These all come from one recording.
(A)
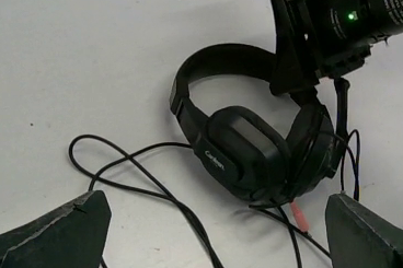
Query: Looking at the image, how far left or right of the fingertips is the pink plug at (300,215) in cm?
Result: 7.1 cm to the right
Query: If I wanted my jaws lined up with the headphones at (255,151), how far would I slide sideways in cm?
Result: 2.5 cm to the right
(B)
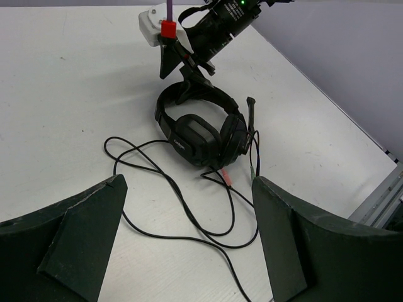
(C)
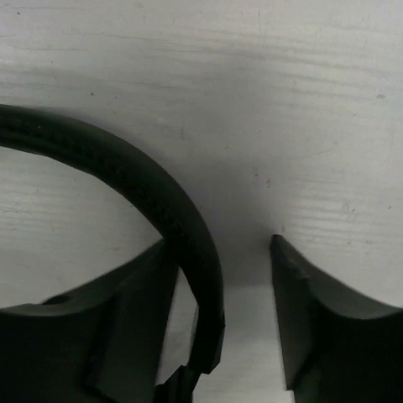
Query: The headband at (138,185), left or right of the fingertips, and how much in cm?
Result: 3.0 cm to the left
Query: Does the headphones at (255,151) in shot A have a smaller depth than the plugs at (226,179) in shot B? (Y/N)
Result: Y
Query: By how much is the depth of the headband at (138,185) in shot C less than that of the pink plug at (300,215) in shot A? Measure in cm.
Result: 29.0 cm
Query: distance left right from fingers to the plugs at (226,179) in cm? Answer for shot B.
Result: 5.5 cm to the right
